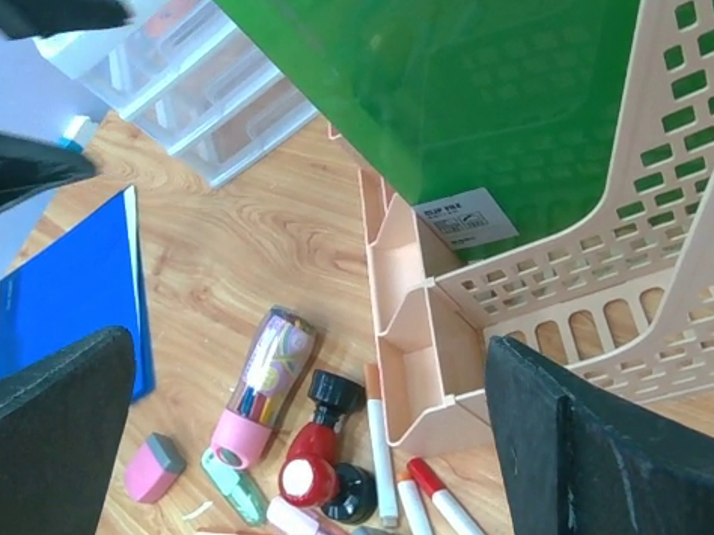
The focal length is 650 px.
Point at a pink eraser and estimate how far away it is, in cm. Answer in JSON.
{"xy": [154, 466], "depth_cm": 56.8}
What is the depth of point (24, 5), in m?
0.32
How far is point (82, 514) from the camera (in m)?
0.12
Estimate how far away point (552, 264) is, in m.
0.41
